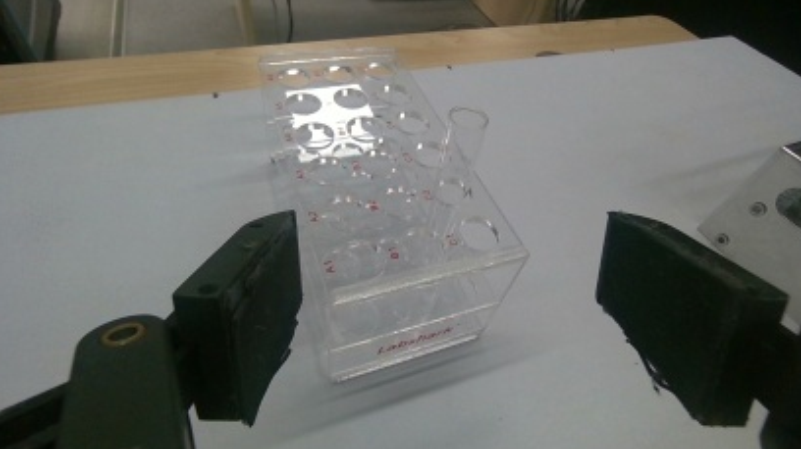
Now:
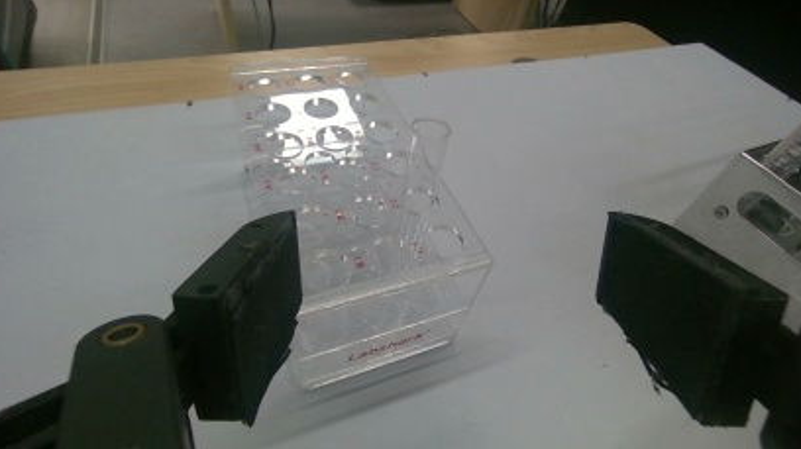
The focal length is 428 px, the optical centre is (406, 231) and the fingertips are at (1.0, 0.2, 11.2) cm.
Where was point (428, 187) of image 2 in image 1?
[461, 179]
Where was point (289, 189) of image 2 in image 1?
[320, 179]
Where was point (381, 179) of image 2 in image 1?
[412, 171]
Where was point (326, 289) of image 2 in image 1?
[360, 280]
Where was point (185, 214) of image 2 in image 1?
[212, 205]
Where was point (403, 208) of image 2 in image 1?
[435, 200]
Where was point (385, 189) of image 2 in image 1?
[416, 180]
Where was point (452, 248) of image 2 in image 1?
[486, 240]
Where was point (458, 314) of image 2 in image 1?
[488, 308]
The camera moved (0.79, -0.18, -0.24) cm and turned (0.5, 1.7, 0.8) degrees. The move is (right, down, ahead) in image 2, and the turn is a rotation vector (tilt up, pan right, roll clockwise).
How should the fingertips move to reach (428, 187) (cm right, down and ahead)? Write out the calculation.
Same point in image 1: (461, 179)
Lens distortion: small
With the camera's turn undone = (461, 179) rotated by (-0.5, -1.7, -0.8) degrees = (447, 182)
Shift in x = 447 - 428 = 19 px
Pixels from centre = 447 - 406 = 41 px
Depth = (focal length * move right - pixels from centre * move ahead) / shift = (428 * 0.79 - 41 * (-0.24)) / 19 = (338.12 - (-9.84)) / 19 = 347.96 / 19 = 18.3 cm
Right of the camera = (x - centre x) * depth / focal length = (428 - 406) * 18.3 / 428 = 0.9 cm
Down from the camera = (y - centre y) * depth / focal length = (187 - 231) * 18.3 / 428 = -1.9 cm
Offset = (right, down, depth) - fingertips = (0.9, -1.9, 18.3) - (1.0, 0.2, 11.2) = (-0.1, -2.1, 7.1) cm
Between the fingers? no
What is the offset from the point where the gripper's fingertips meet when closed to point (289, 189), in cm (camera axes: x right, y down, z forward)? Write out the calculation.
Same point in image 1: (320, 179)
Lens distortion: small
With the camera's turn undone = (320, 179) rotated by (-0.5, -1.7, -0.8) degrees = (306, 184)
Shift in x = 306 - 289 = 17 px
Pixels from centre = 306 - 406 = -100 px
Depth = (focal length * move right - pixels from centre * move ahead) / shift = (428 * 0.79 - (-100) * (-0.24)) / 17 = (338.12 - 24) / 17 = 314.12 / 17 = 18.5 cm
Right of the camera = (x - centre x) * depth / focal length = (289 - 406) * 18.5 / 428 = -5.1 cm
Down from the camera = (y - centre y) * depth / focal length = (189 - 231) * 18.5 / 428 = -1.8 cm
Offset = (right, down, depth) - fingertips = (-5.1, -1.8, 18.5) - (1.0, 0.2, 11.2) = (-6.1, -2.0, 7.3) cm
Between the fingers? no
